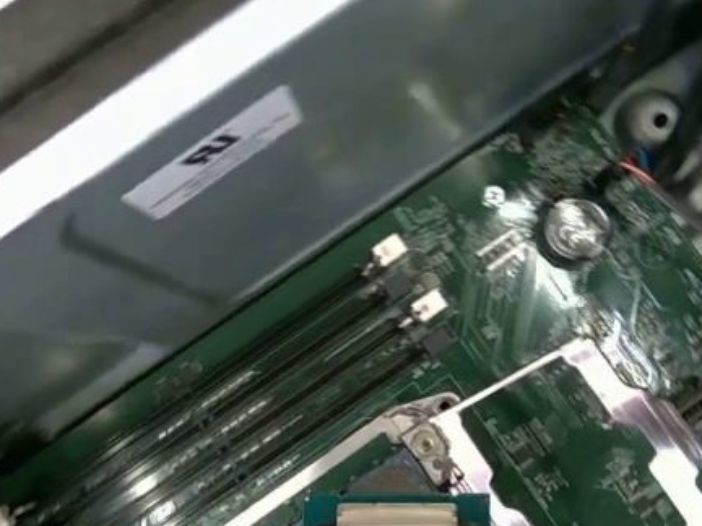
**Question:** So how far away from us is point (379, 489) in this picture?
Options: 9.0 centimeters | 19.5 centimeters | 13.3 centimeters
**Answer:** 19.5 centimeters

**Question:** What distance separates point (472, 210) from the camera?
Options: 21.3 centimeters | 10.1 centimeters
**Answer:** 21.3 centimeters

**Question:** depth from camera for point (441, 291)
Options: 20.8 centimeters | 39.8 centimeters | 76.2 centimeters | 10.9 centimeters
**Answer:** 20.8 centimeters

